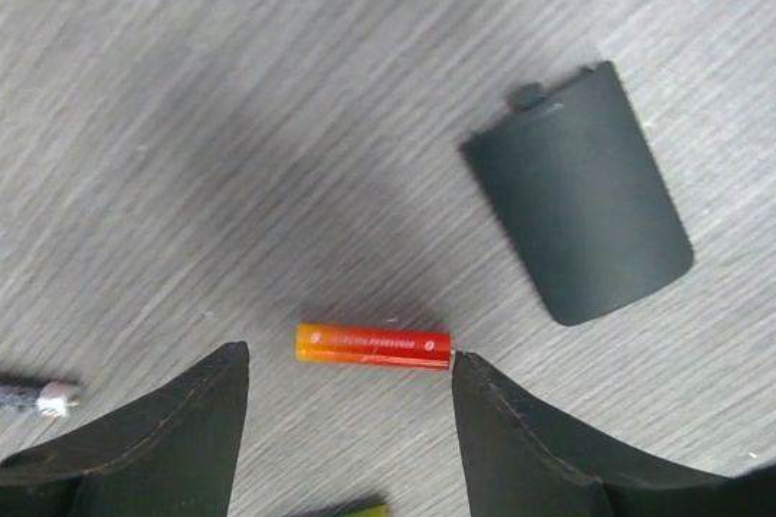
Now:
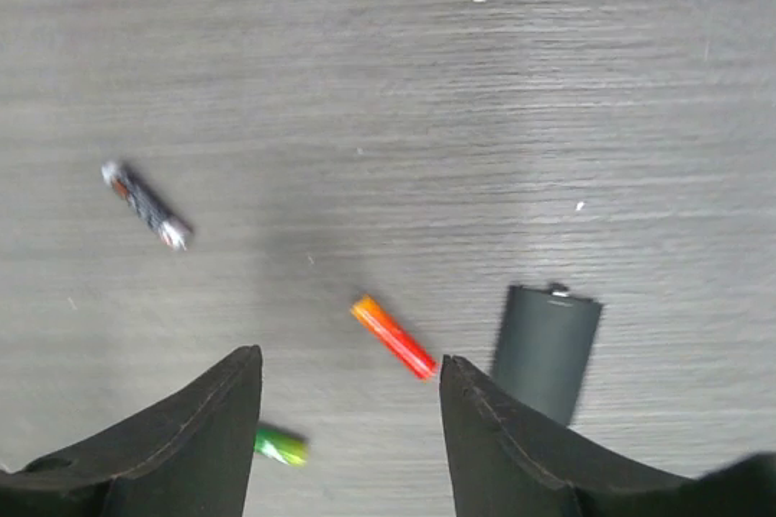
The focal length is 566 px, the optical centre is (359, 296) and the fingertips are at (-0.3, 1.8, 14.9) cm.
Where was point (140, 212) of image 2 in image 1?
[2, 407]
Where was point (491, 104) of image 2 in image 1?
out of view
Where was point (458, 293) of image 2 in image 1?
[401, 211]
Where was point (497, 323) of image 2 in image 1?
[484, 206]
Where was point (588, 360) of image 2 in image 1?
[652, 151]
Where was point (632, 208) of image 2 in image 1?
out of view
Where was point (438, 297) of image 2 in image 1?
[382, 236]
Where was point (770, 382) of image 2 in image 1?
out of view
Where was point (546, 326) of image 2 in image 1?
[552, 155]
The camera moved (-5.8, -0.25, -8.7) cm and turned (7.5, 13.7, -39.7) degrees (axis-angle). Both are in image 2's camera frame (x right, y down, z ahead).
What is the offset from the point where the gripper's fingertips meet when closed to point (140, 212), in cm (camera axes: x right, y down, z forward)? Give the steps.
Same point in image 1: (2, 407)
Lens distortion: small
Without the rotation = (2, 407) rotated by (-7.5, -13.7, 39.7) degrees = (-231, 145)
Parallax in x = -231 - 140 = -371 px
Pixels from centre = -231 - 359 = -590 px
Depth = (focal length * move right - pixels from centre * move ahead) / parallax = (566 * (-5.8) - (-590) * (-8.7)) / (-371) = (-3282.8 - 5133) / (-371) = -8415.8 / (-371) = 22.7 cm
Right of the camera = (x - centre x) * depth / focal length = (140 - 359) * 22.7 / 566 = -8.8 cm
Down from the camera = (y - centre y) * depth / focal length = (212 - 296) * 22.7 / 566 = -3.4 cm
Offset = (right, down, depth) - fingertips = (-8.8, -3.4, 22.7) - (-0.3, 1.8, 14.9) = (-8.5, -5.2, 7.8) cm
If I closed now, would that point be between the fingertips? no
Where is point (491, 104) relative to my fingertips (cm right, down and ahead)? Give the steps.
Same point in image 1: out of view, so can't triangulate
Depth by eye ~ 22.4 cm
Right of the camera = (x - centre x) * depth / focal length = (491 - 359) * 22.4 / 566 = 5.2 cm
Down from the camera = (y - centre y) * depth / focal length = (104 - 296) * 22.4 / 566 = -7.6 cm
Offset = (right, down, depth) - fingertips = (5.2, -7.6, 22.4) - (-0.3, 1.8, 14.9) = (5.5, -9.4, 7.5) cm
If I closed now, would that point be between the fingertips? no
